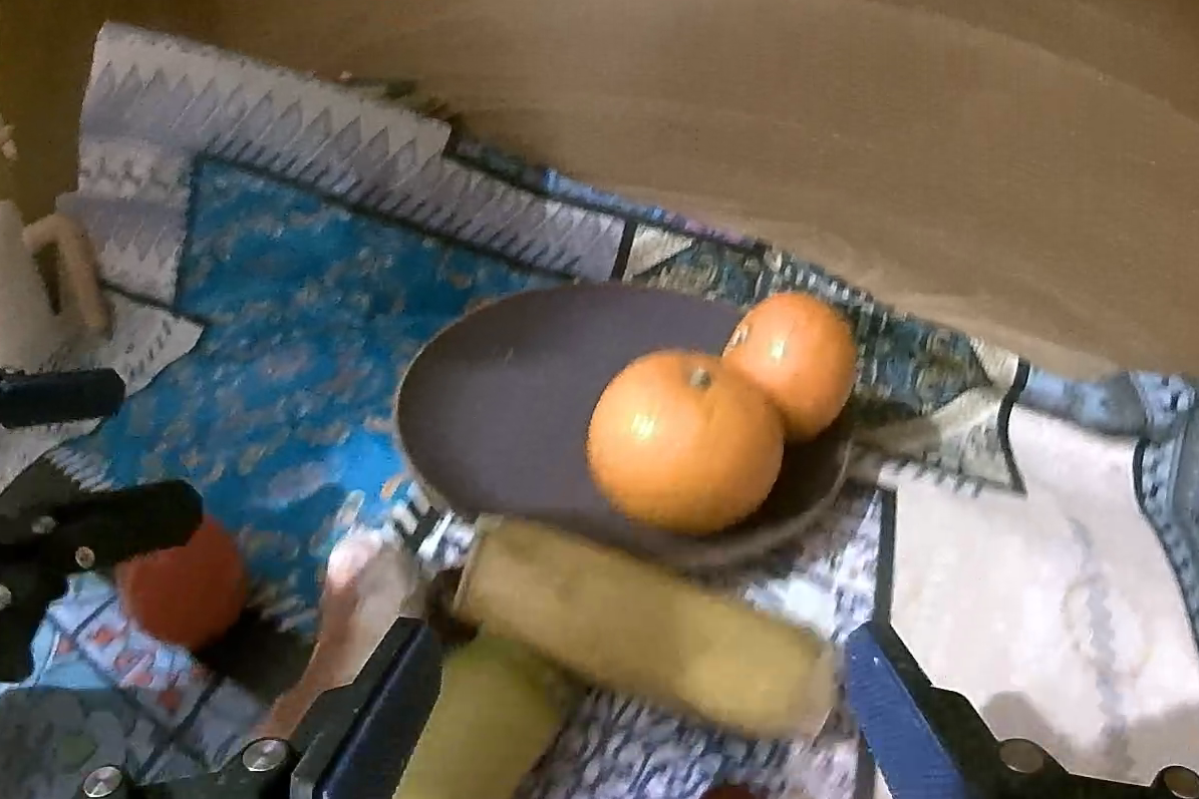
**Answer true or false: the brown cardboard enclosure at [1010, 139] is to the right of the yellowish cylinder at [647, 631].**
True

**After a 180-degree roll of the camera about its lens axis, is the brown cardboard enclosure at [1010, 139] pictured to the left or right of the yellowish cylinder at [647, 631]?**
Left

